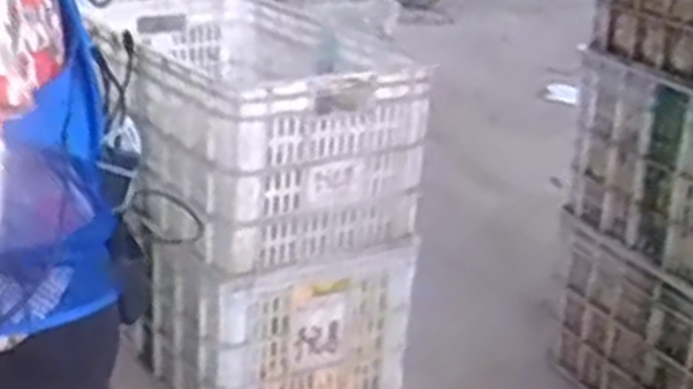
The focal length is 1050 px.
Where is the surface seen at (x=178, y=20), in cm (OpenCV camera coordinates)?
(-31.5, -32.7, 195.8)

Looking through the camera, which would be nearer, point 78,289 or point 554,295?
point 78,289

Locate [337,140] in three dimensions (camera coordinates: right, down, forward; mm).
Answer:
(-13, -76, 1473)

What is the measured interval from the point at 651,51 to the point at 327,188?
548 millimetres

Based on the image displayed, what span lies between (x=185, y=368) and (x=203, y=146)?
1.316 ft

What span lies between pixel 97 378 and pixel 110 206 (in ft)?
0.628

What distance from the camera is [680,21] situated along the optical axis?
1536mm

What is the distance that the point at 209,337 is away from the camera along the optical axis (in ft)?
5.060

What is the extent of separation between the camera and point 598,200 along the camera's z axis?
5.530 feet

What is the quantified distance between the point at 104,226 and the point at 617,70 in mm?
849

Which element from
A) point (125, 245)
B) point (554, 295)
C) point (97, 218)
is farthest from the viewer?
point (554, 295)

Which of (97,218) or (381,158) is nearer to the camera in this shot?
(97,218)

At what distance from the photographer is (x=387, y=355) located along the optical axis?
1659 mm

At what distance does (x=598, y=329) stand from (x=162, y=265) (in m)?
0.687

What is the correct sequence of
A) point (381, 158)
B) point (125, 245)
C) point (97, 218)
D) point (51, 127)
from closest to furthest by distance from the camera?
point (51, 127) < point (97, 218) < point (125, 245) < point (381, 158)

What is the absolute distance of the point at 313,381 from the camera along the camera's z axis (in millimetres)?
1608

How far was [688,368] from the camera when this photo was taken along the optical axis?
61.61 inches

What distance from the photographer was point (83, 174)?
1.101m

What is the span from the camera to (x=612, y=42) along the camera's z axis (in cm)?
169.6

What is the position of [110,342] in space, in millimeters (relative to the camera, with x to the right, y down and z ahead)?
(-266, 167, 1186)

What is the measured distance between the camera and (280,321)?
1544mm

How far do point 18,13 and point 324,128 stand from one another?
0.560 metres

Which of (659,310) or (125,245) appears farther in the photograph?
(659,310)
